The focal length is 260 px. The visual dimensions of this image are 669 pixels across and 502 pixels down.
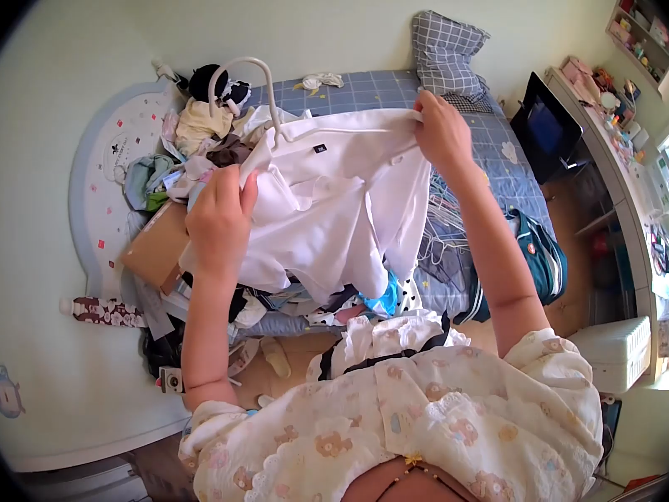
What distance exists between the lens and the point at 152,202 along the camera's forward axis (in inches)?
39.03

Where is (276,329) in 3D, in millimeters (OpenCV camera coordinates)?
(-242, 322, 1013)

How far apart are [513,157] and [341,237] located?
1.281 metres

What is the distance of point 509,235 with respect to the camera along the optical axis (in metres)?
0.292

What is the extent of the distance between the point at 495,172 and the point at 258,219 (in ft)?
4.106

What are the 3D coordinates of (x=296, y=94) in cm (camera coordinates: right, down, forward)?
(-24.0, -97.1, 137.3)

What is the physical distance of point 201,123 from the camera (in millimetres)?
1200

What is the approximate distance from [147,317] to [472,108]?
81.97 inches

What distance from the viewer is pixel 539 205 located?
3.369ft

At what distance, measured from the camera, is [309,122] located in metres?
0.272

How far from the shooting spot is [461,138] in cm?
28.2

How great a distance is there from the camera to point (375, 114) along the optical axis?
11.51 inches

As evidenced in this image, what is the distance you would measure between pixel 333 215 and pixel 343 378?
265 mm

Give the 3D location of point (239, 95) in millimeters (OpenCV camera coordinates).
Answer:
(-598, -973, 1314)

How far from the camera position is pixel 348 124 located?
289 millimetres

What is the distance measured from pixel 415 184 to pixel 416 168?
0.046 meters

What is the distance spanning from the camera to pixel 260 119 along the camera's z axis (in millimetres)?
1248

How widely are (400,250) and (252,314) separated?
627mm
